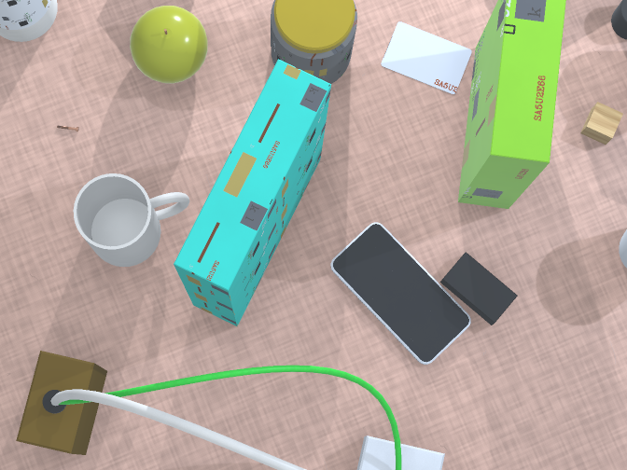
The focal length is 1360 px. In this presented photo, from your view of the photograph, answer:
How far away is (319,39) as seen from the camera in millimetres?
1325

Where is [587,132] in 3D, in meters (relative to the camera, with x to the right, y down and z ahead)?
(0.290, -0.108, 1.441)

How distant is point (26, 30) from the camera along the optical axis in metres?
1.42

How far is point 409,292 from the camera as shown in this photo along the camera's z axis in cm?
141.0

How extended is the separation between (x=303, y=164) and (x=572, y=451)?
1.372 feet

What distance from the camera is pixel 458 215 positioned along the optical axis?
4.704 feet

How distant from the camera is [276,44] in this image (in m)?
1.36

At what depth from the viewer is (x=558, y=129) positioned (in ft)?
4.77

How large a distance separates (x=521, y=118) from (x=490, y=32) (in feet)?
0.51

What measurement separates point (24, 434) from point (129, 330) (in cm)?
17.3

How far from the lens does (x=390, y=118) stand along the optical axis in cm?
145.0

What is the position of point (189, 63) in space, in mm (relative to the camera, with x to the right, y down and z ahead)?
(-127, -175, 1396)

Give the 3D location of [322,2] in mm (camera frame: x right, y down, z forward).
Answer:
(9, -227, 1331)

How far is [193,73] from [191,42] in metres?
0.04

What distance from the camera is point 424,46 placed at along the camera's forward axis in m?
1.46

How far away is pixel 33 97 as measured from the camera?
144.3 centimetres

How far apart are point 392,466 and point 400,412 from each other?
0.07 meters

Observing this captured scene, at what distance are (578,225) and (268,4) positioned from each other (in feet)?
1.33
